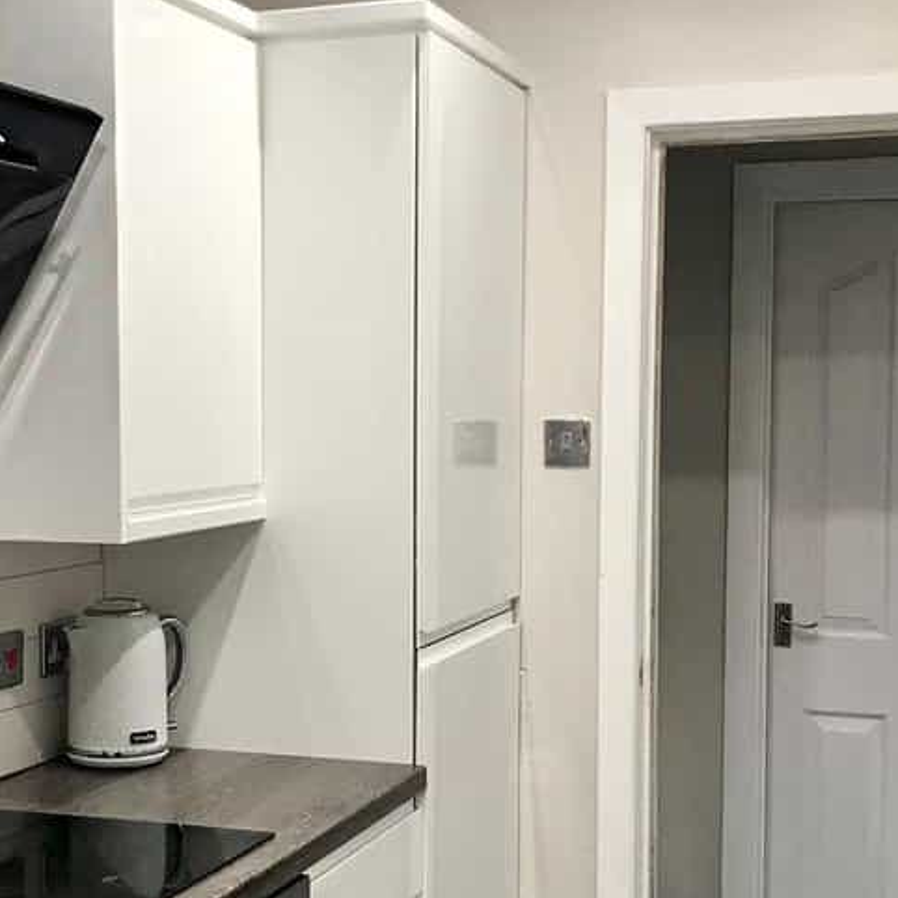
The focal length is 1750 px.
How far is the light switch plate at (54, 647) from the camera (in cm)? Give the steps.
Edges: (57, 619), (57, 678)
Physical size ≈ 9.8 cm
Size in pixels = 678 − 619 = 59 px
Distance from the camera = focal length × physical size / size in pixels = 1750 × 9.8 / 59 = 290.7 cm
